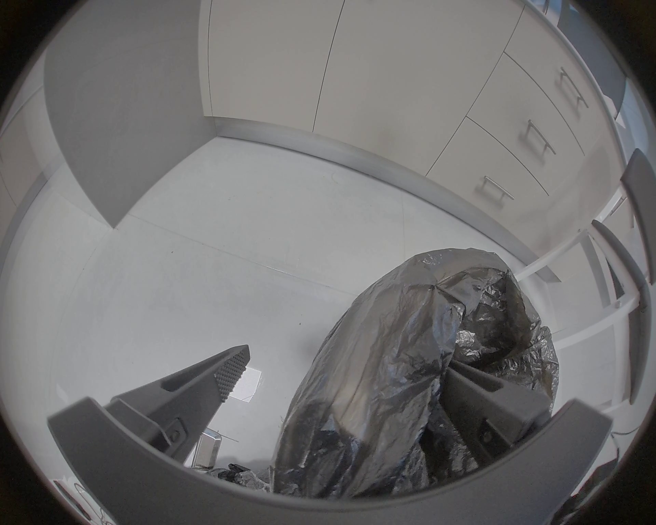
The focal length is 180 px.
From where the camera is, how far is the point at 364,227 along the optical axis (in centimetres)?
46.0

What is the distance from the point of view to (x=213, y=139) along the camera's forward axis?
0.537 metres

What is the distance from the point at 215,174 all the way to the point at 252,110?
0.237 m

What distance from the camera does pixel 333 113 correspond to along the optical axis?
40.2cm

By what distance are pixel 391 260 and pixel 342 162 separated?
40.4cm

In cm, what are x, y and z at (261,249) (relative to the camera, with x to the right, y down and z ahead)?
(-13.8, -3.0, 36.1)

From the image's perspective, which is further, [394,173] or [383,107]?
[394,173]

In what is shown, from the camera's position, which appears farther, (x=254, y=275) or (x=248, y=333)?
(x=254, y=275)

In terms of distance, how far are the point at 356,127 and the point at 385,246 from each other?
349 mm

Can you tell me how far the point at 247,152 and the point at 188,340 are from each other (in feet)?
1.948

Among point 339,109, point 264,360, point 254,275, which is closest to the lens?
point 264,360

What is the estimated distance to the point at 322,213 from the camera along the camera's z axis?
1.481ft

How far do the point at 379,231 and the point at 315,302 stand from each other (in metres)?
0.266

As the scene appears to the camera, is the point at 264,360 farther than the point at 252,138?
No

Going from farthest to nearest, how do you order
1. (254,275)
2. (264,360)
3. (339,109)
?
(339,109)
(254,275)
(264,360)

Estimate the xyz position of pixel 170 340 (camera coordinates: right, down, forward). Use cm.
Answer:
(-27.1, 13.3, 22.8)

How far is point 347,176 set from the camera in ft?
1.859

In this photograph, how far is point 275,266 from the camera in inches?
13.74

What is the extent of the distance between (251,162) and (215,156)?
0.472 feet

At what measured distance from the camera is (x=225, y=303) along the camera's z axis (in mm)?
289

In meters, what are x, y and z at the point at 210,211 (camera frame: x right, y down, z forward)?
(-0.286, -0.128, 0.379)

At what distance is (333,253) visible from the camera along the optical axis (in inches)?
15.64

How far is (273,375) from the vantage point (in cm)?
24.9
